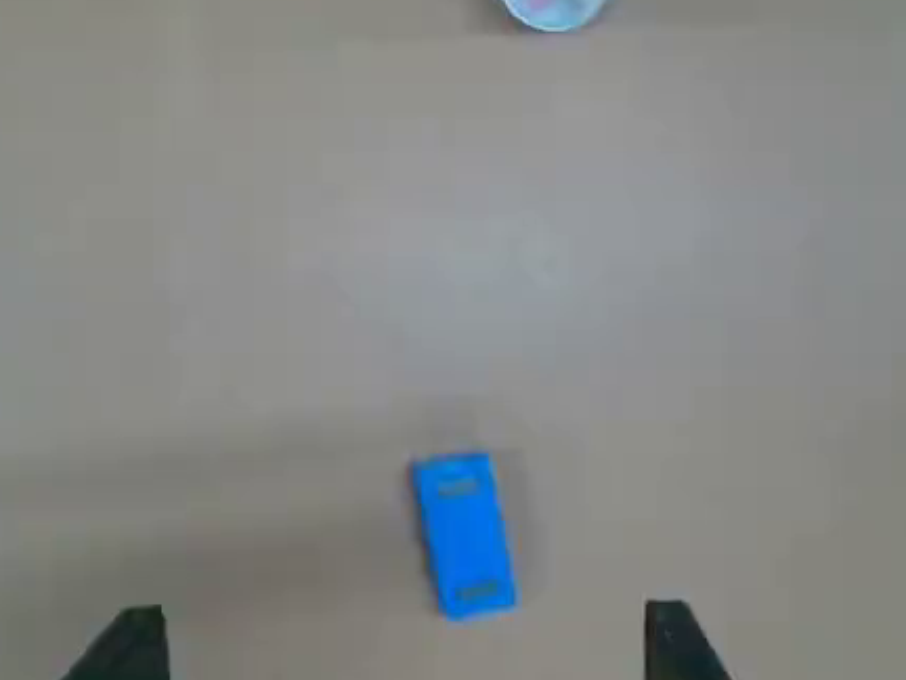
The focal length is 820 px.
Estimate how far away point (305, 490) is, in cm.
57.8
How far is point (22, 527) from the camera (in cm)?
55.9
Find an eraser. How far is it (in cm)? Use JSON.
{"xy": [460, 536], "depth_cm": 55.6}
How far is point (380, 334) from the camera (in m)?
0.584
